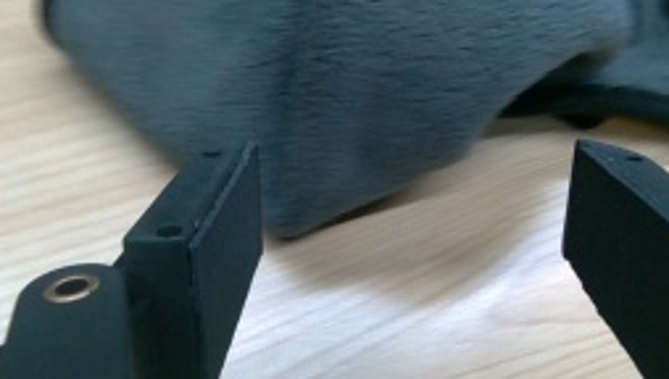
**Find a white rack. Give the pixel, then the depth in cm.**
The camera can't see the white rack from here.

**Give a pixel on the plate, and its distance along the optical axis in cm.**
I can't answer that: there isn't a plate in the photo.

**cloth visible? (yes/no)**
Yes.

